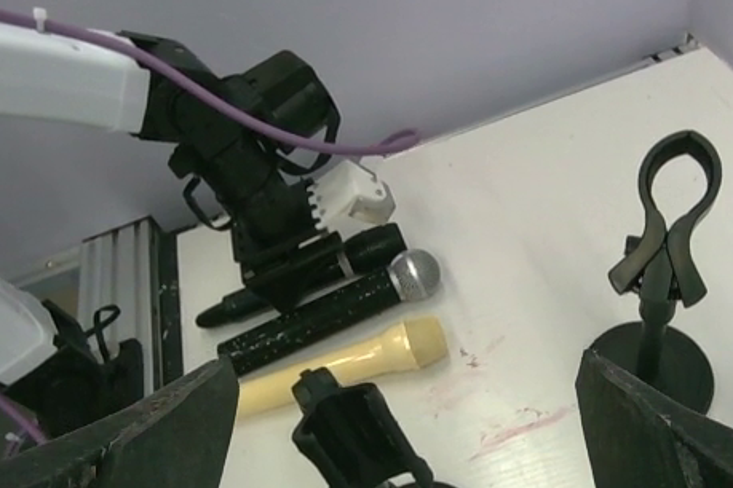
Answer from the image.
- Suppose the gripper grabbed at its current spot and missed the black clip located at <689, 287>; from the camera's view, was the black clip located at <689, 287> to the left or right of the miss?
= right
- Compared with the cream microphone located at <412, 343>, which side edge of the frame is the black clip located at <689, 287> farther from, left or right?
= left
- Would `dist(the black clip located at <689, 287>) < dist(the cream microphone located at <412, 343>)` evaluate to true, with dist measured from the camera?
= yes
